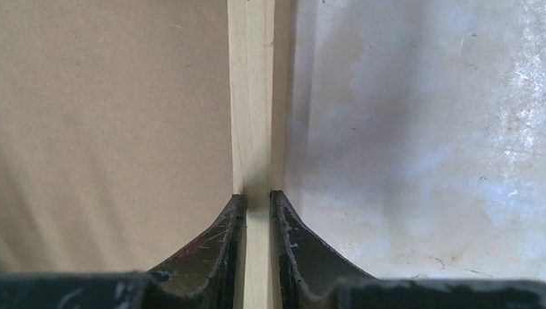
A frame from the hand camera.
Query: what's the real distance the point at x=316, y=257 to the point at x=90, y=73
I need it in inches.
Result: 5.3 inches.
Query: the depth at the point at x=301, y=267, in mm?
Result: 78 millimetres.
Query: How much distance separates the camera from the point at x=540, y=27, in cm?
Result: 10.1 centimetres.
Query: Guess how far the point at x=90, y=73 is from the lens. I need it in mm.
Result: 167 millimetres.
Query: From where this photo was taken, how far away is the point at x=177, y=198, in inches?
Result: 7.3 inches.
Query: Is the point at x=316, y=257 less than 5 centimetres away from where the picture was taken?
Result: No.
